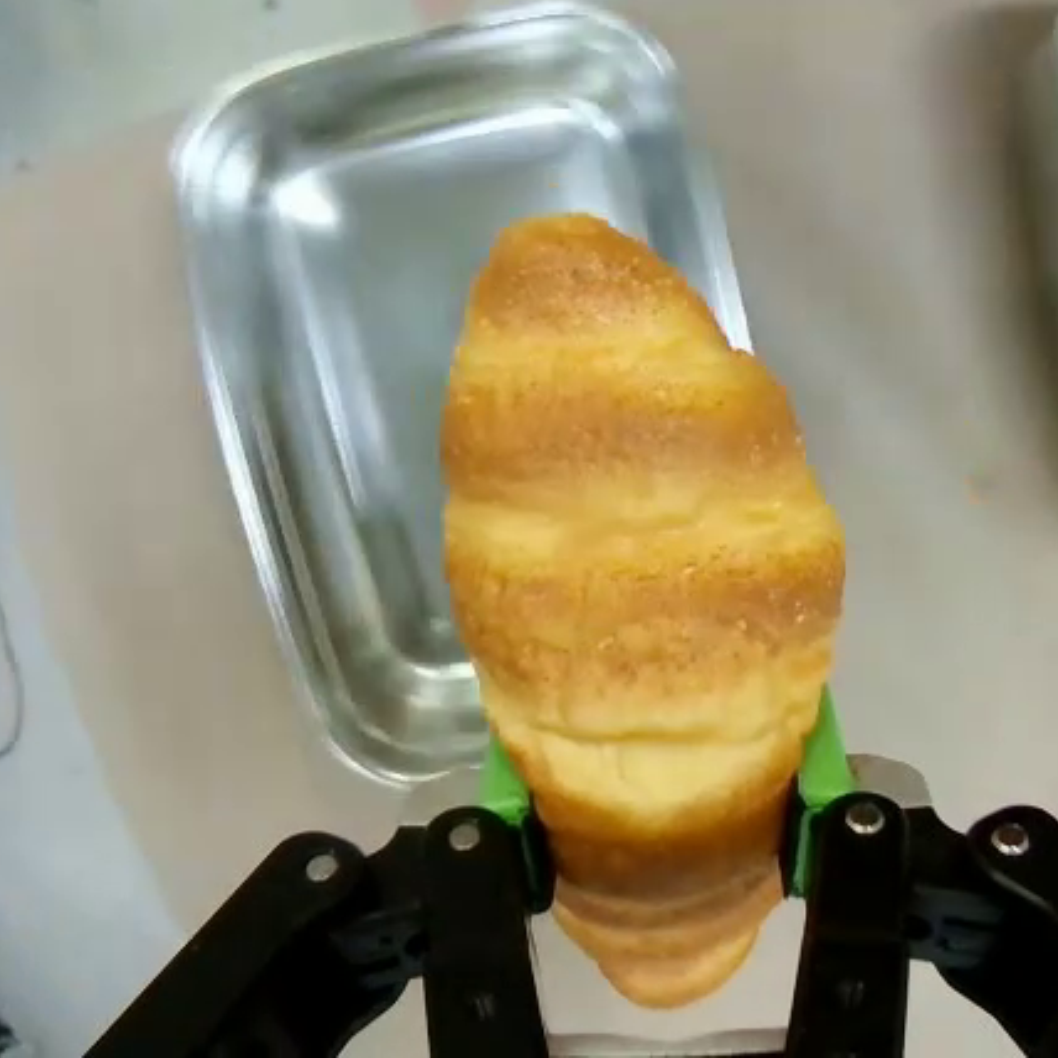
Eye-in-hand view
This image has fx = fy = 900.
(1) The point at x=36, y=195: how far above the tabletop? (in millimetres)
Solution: About 0 mm
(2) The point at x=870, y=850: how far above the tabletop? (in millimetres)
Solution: About 176 mm
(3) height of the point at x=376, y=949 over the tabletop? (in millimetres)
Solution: About 172 mm
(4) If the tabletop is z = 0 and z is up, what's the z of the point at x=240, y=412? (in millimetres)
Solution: About 55 mm
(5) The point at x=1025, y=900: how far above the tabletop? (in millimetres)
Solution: About 189 mm
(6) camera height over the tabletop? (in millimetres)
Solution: About 264 mm
